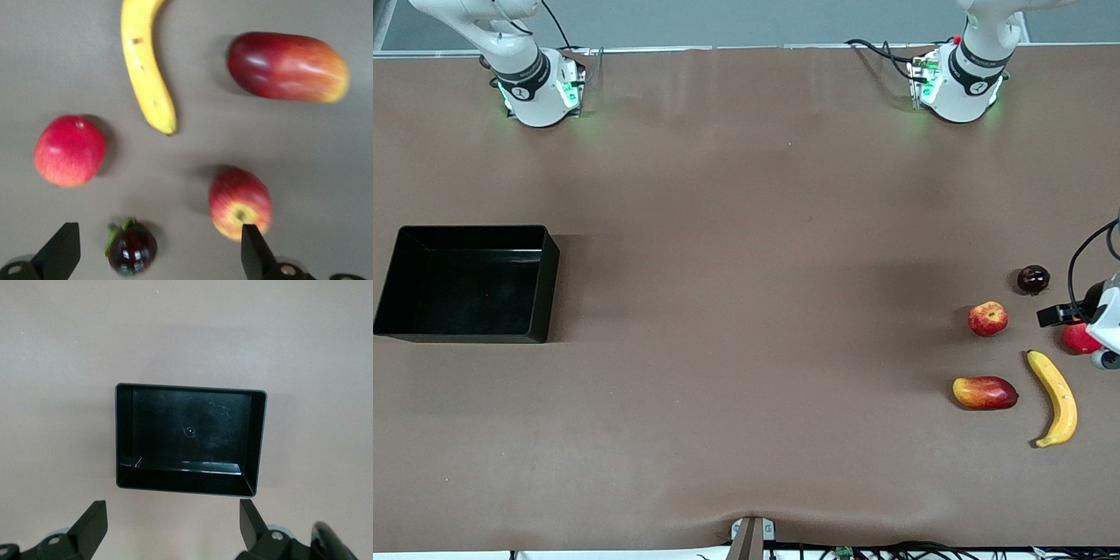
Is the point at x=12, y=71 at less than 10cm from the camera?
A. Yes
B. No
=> B
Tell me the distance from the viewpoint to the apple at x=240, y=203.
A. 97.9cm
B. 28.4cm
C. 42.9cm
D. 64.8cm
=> B
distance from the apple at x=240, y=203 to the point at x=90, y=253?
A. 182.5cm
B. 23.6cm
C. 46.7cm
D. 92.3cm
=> B
